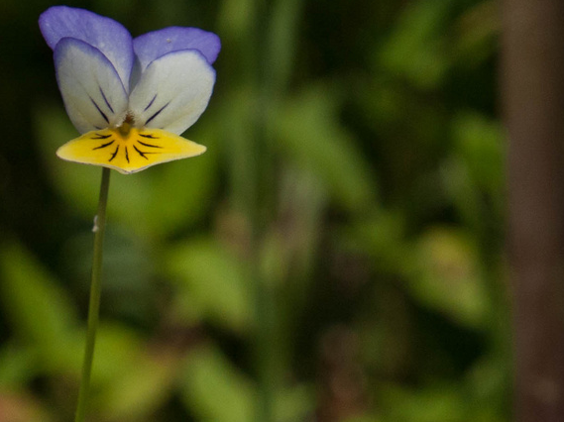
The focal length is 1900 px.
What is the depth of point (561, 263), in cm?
36.2
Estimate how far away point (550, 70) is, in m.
0.357
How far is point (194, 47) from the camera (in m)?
0.228
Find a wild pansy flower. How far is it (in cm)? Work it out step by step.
Location: (129, 87)
Endpoints: (40, 23), (204, 150)
Span in pixels = √((204 − 40)² + (150 − 23)²) = 207 px
Real span ≈ 2.5 cm
Depth = focal length × real span ÷ span in pixels = 1900 × 2.5 ÷ 207 = 22.9 cm
